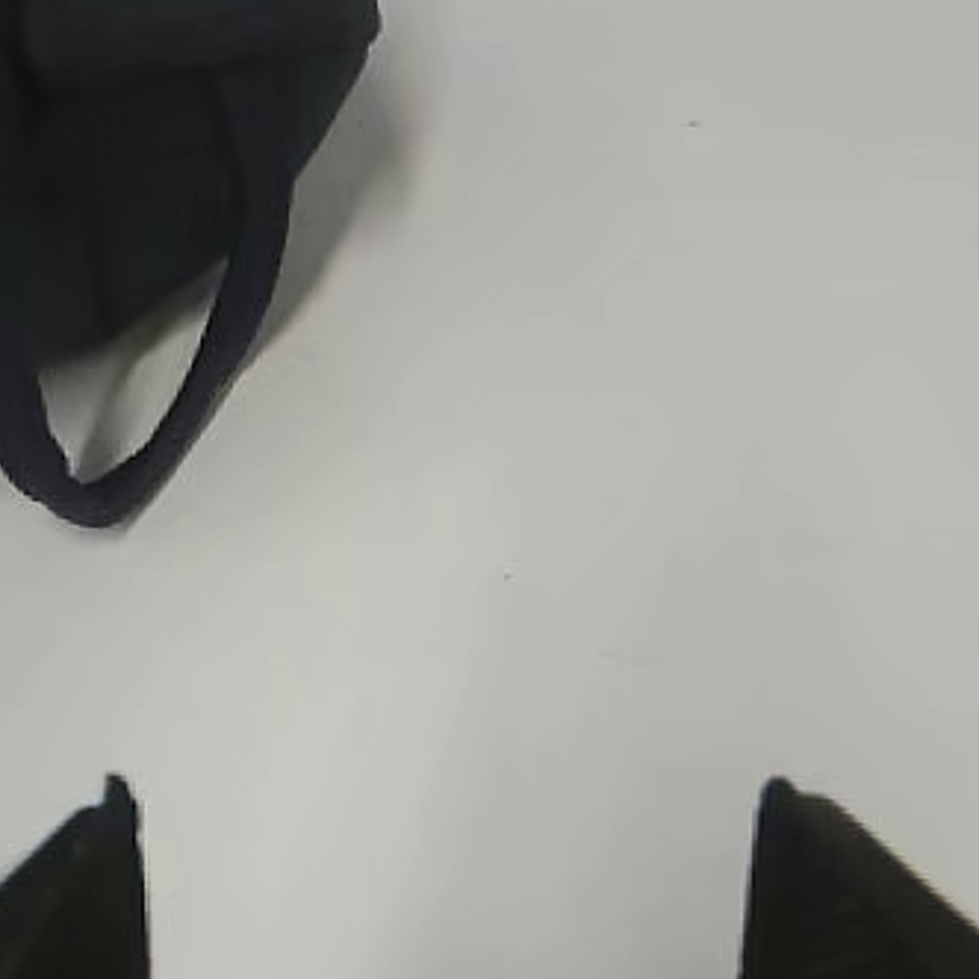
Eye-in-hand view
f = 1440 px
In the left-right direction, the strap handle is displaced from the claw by 0.105 metres to the left.
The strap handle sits 0.384 metres from the camera.
